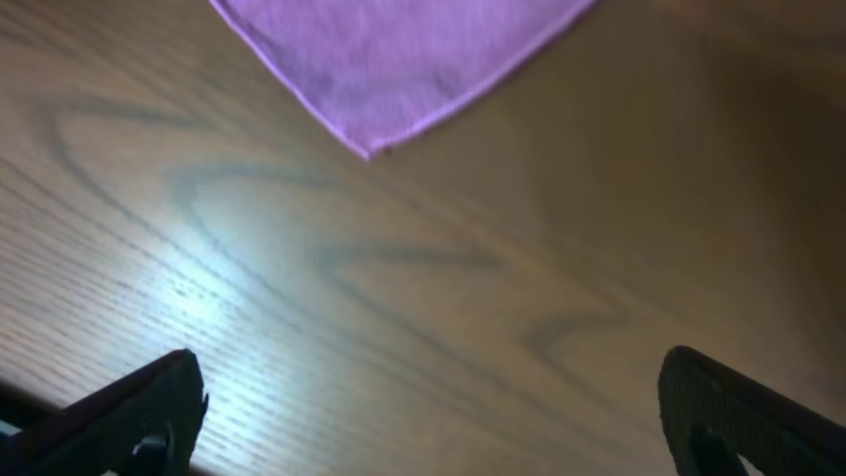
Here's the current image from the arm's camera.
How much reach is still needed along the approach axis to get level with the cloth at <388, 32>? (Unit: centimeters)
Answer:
22.9
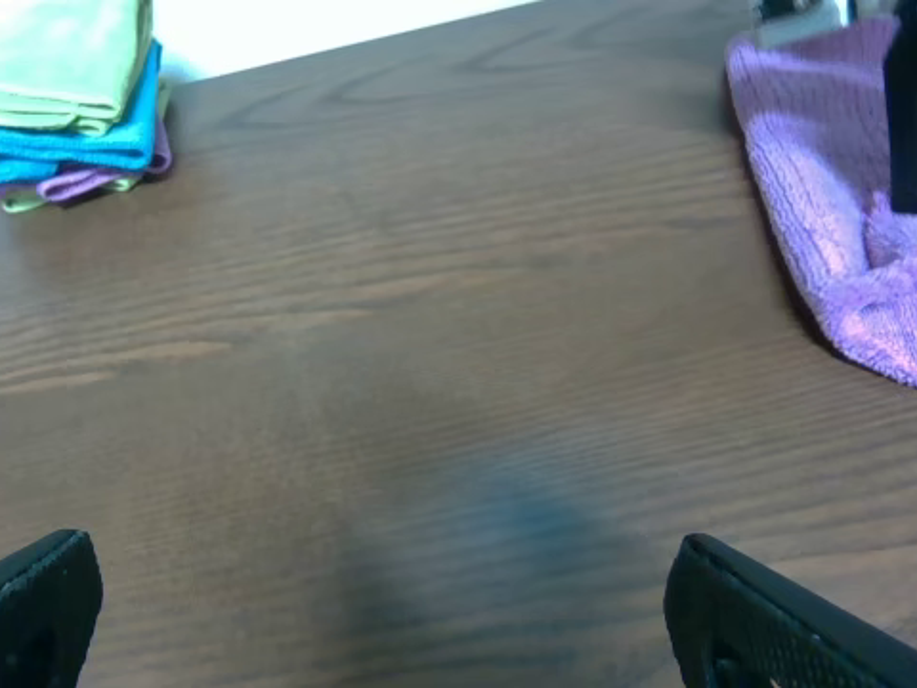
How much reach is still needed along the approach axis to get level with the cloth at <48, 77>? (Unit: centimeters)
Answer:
34.5
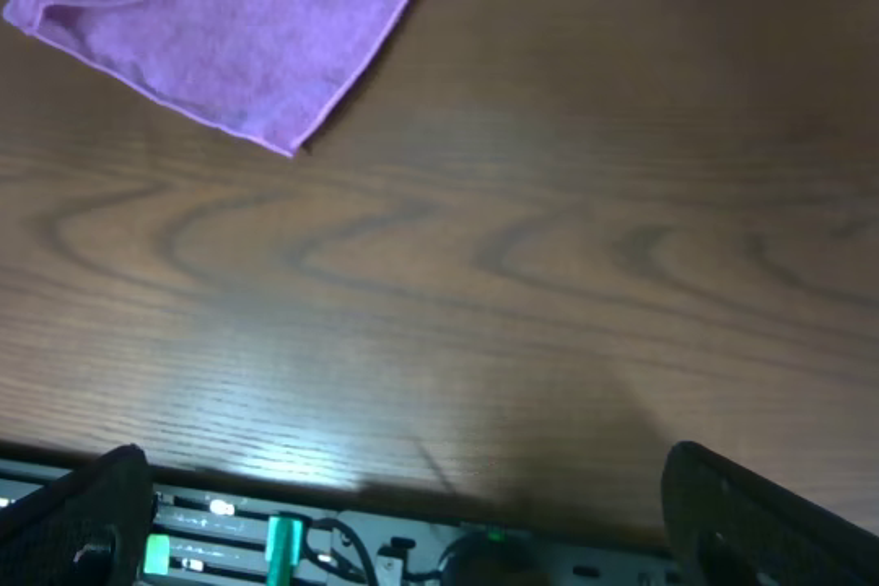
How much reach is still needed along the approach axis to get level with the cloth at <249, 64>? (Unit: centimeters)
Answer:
34.6
